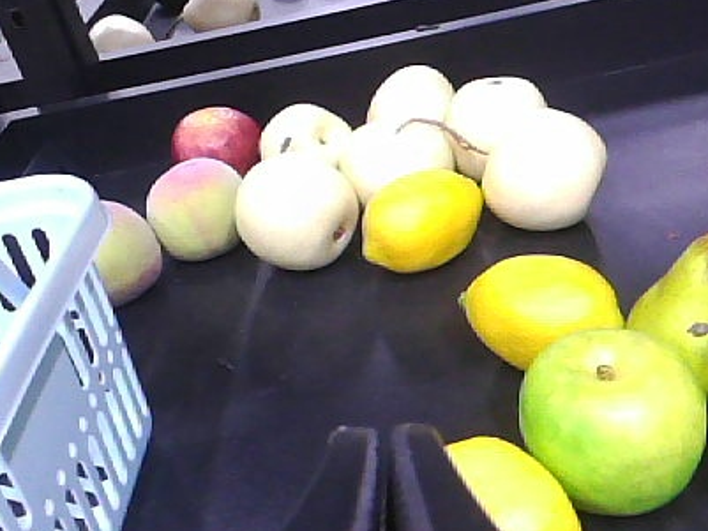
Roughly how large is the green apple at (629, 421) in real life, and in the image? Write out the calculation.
Real size: about 7.7 cm
Endpoints: (519, 421), (705, 421)
Apparent size = 705 - 519 = 186 px
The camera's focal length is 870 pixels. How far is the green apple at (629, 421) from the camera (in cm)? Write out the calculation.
Distance from the camera = focal length * real size / apparent size = 870 * 7.7 / 186 = 36.0 cm
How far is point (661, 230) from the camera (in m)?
0.573
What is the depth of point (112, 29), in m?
0.955
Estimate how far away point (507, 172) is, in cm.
57.1
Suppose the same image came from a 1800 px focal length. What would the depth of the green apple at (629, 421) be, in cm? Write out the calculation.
Distance from the camera = focal length * real size / apparent size = 1800 * 7.7 / 186 = 74.5 cm
